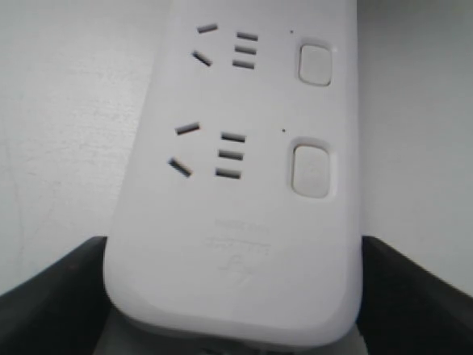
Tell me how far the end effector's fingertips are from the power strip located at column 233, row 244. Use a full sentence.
From the fingertips, the distance to the power strip located at column 233, row 244 comes to 1.7 cm.
